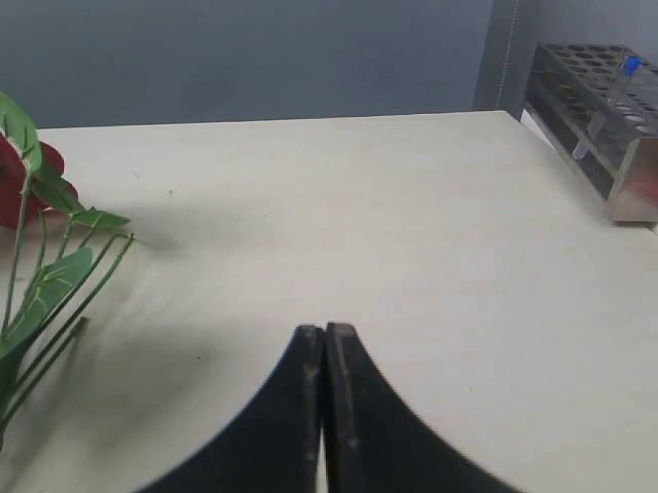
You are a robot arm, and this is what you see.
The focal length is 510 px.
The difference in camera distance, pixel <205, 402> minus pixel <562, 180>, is -229 millimetres.
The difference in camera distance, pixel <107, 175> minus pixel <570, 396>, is 236 millimetres.
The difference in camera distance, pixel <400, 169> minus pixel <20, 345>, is 278 millimetres.
